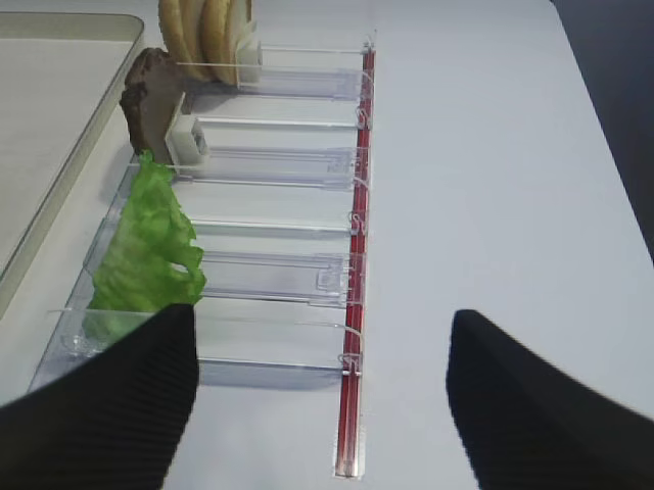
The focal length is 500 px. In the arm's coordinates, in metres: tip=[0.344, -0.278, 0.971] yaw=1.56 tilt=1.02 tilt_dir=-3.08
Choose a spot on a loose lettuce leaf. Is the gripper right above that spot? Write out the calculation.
Loose lettuce leaf: at (142, 256)
Where the gripper would land: (362, 475)
Gap right in the image ≈ -0.117 m
Gap up in the image ≈ 0.103 m
Image right, in the arm's axes = (cos(yaw), sin(yaw)) = (cos(1.56), sin(1.56)) = (0.011, 1.000)
Image up, in the arm's axes = (-sin(yaw), cos(yaw)) = (-1.000, 0.011)
Move = gap right · image right + gap up · image up = -0.117 · (0.011, 1.000) + 0.103 · (-1.000, 0.011) = (-0.104, -0.116) m
Goal = tip + move = (0.344, -0.278) + (-0.104, -0.116) = (0.240, -0.394) m
Length of the move = √((-0.104)² + (-0.116)²) = 0.156 m
Lined up (within 0.02 m)? 0.156 ≥ 0.02, so no
